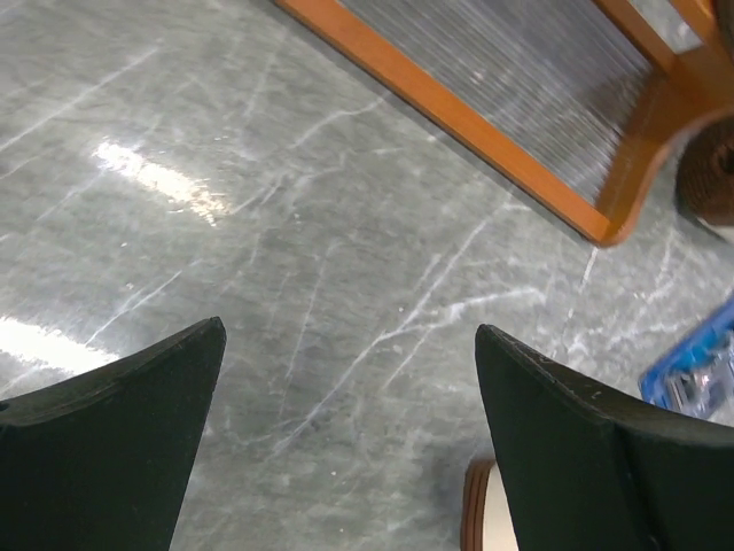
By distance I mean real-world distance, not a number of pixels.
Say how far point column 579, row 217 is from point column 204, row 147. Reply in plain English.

Roughly 11.3 inches in a straight line.

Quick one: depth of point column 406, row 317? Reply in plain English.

Close to 13.1 inches.

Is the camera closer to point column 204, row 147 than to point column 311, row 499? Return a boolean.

True

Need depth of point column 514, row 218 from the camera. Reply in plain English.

I'd say 14.4 inches.

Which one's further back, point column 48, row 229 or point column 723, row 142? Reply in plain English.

Farther: point column 723, row 142

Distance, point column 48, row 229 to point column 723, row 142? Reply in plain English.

My estimate is 21.2 inches.

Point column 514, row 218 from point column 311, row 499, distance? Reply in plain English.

They're about 10.4 inches apart.

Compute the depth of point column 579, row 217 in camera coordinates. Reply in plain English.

Around 14.2 inches.

